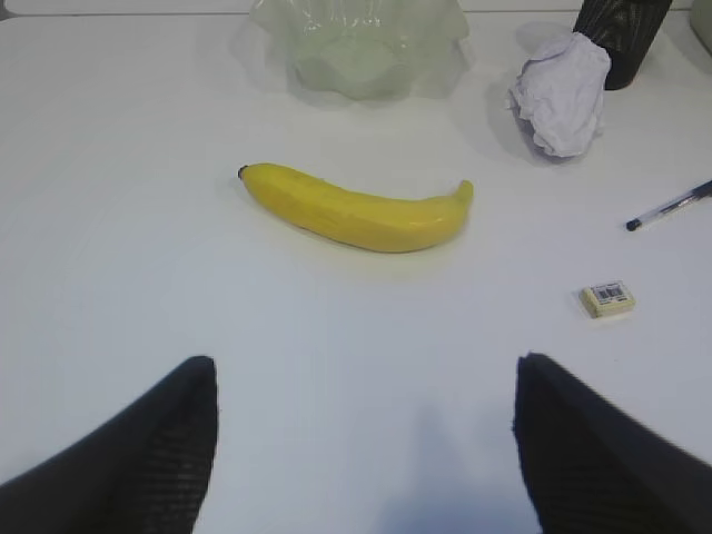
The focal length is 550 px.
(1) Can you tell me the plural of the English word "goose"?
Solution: Geese
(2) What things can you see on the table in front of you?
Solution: I can see a banana, a pen, a small block with a printed pattern on it, a crumpled piece of paper or cloth, a translucent container and part of a dark cup-like object.
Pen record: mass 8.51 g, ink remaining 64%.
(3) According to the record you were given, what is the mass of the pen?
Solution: 8.51 g
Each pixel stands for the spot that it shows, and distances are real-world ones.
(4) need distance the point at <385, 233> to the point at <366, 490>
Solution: Estimated: 0.179 m.
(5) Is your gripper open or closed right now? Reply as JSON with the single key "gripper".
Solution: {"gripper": "open"}
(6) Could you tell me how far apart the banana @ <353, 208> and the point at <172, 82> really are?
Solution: Best guess: 0.272 m.
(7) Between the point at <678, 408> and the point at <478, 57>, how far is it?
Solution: Best guess: 0.416 m.
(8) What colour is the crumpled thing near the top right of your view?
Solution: White
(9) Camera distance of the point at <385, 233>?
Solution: Its depth is about 0.414 m.
